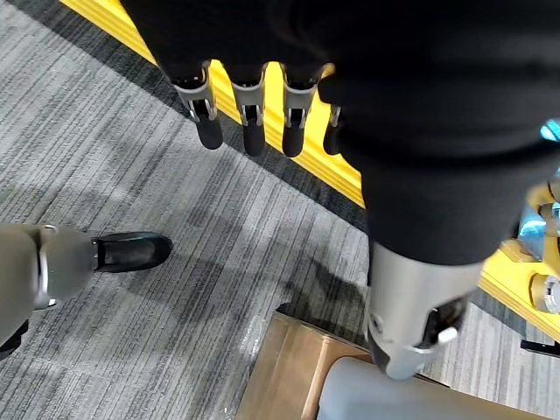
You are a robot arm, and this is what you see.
Going by depth from the camera, is point 277,271 the nearer one relative to point 416,219?
A. Yes B. No
Answer: B
From the camera, how far is point 200,116?
A. 5.9 inches B. 2.9 inches
Answer: A
Camera-to-point 238,274 range?
A. 17.0 inches B. 37.2 inches C. 25.1 inches D. 11.5 inches
Answer: C
Camera-to-point 234,62 range?
A. 2.2 inches B. 3.5 inches
Answer: B
Estimate the distance between the camera and point 268,380.
A. 21.2 inches B. 42.0 inches C. 5.4 inches D. 10.7 inches
Answer: A
